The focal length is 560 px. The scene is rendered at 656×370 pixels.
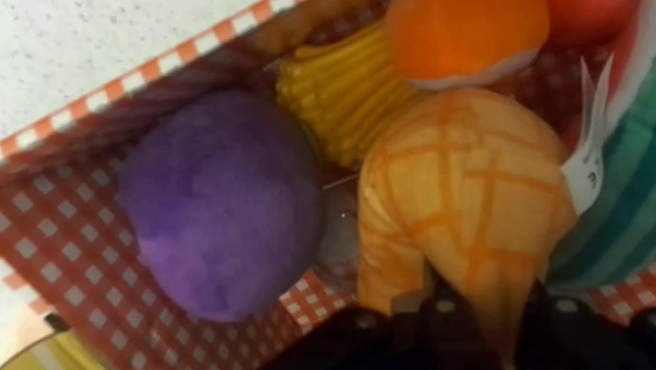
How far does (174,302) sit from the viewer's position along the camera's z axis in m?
0.21

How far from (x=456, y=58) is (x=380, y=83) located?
37mm

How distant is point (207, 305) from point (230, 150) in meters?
0.06

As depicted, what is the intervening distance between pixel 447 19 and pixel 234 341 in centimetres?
15.8

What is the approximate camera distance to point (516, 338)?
136mm

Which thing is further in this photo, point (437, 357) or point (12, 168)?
point (12, 168)

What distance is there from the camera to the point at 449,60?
0.16 metres

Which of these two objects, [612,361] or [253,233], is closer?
[612,361]

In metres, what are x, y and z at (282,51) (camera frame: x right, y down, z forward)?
(-0.016, -0.046, 0.199)

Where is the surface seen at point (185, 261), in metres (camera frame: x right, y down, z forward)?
(-0.049, 0.027, 0.198)

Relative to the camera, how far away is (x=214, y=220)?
7.47 inches

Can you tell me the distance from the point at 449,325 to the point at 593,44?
0.380 feet

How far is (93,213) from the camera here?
197 mm

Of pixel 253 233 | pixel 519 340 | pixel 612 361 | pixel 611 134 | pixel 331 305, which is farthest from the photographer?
pixel 331 305

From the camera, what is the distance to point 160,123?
0.20 meters

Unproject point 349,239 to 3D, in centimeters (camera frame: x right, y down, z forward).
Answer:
(0.9, 2.1, 21.8)

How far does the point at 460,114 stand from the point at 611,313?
0.433ft

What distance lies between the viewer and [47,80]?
24.5cm

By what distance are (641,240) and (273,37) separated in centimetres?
12.8

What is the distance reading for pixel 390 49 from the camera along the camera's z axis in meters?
0.18

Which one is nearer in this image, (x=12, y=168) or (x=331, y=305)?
(x=12, y=168)

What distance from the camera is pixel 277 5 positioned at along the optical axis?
0.441 feet

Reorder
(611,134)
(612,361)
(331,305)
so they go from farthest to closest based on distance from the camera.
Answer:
(331,305) > (611,134) > (612,361)
